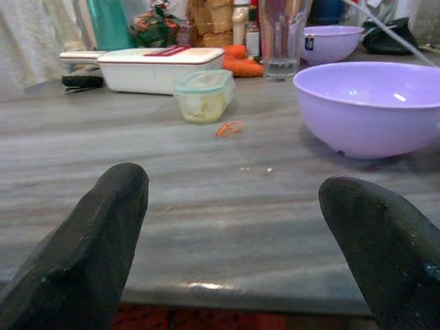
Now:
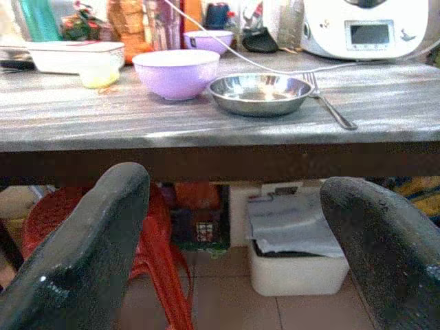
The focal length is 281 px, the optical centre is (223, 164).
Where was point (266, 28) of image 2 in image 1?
[407, 19]
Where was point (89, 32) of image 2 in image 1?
[166, 34]
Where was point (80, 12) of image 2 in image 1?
[156, 9]
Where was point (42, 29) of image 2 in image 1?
[111, 34]
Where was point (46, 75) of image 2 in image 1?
[120, 95]
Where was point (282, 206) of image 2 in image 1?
hidden
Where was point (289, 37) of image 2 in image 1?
[427, 30]
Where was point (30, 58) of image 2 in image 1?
[97, 70]
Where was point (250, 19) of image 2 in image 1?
[377, 8]
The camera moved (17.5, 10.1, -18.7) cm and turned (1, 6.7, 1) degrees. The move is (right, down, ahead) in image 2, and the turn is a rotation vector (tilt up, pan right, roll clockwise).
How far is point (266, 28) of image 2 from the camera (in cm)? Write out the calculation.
Same point in image 1: (407, 19)
Lens distortion: small
Corrected for the turn = (407, 19) rotated by (-1, -6.7, -1) degrees = (360, 32)
Disparity in x = 360 - 266 = 94 px
Pixels from centre = 360 - 223 = 137 px
Depth = (focal length × move right - pixels from centre × move ahead) / disparity = (281 × 17.5 - 137 × (-18.7)) / 94 = (4917.5 - (-2561.9)) / 94 = 7479.4 / 94 = 79.6 cm
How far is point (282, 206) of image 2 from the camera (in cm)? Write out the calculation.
Same point in image 1: hidden, so can't triangulate
Estimated depth ≈ 89.7 cm
